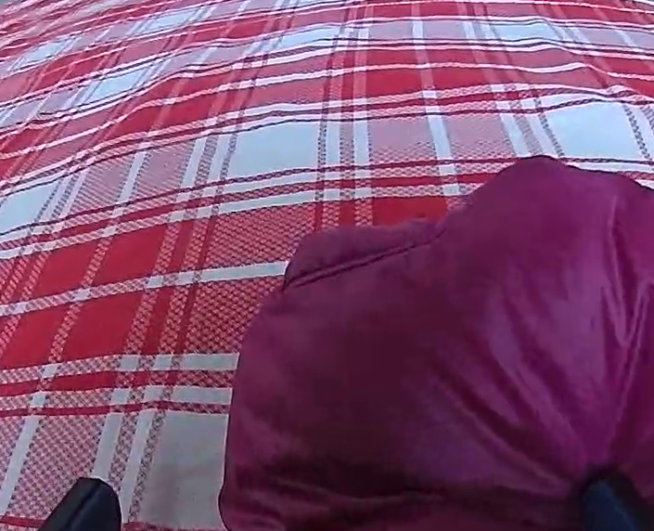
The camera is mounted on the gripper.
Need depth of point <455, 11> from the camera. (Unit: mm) around 458 mm
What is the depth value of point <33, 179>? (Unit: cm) around 33.4 cm
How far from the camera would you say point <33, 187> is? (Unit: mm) around 325 mm
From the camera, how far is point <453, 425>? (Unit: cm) around 10.3 cm
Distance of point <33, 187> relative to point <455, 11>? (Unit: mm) around 366 mm
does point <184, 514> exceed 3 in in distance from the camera yes
